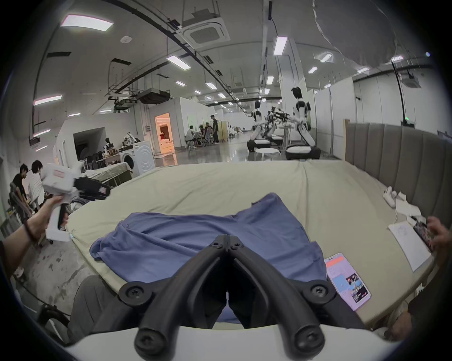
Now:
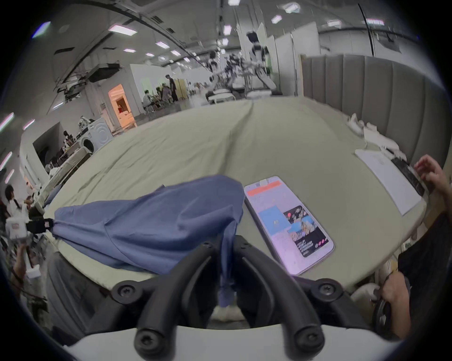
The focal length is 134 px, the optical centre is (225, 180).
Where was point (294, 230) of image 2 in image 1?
[351, 289]
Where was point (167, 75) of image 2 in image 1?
[211, 116]
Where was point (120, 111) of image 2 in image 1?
[162, 137]
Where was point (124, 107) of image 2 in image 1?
[166, 134]
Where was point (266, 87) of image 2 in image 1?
[305, 142]
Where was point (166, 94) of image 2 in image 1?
[209, 134]
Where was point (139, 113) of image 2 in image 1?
[180, 145]
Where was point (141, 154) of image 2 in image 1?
[211, 206]
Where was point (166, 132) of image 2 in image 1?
[230, 186]
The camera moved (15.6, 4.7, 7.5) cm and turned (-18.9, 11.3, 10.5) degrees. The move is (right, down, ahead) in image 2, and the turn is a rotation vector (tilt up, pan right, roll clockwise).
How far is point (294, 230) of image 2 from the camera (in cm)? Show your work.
Same point in image 1: (351, 289)
Lens distortion: too large to triangulate
Depth by eye ≈ 14.4 cm
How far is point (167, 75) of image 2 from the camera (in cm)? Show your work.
Same point in image 1: (211, 116)
Lens distortion: too large to triangulate
Depth by eye ≈ 508.3 cm
